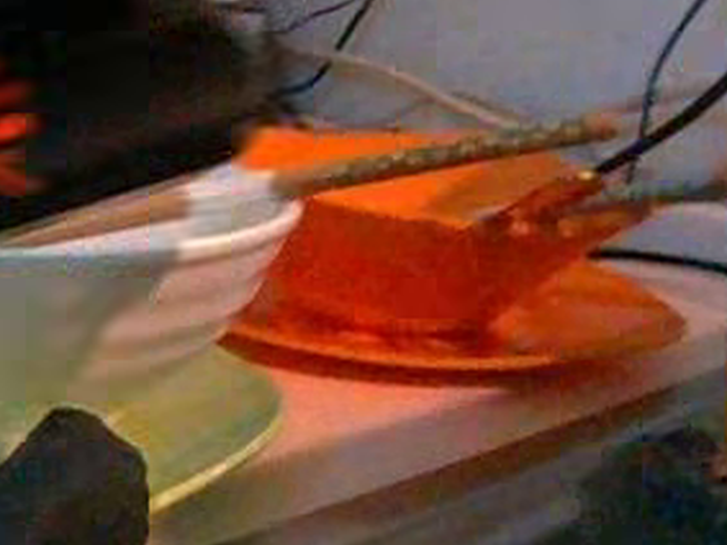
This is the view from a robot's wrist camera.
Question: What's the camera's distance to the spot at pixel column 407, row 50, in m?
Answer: around 0.678 m

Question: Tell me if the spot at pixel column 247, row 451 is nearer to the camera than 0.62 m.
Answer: yep

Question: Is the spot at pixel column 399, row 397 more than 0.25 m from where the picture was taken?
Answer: yep

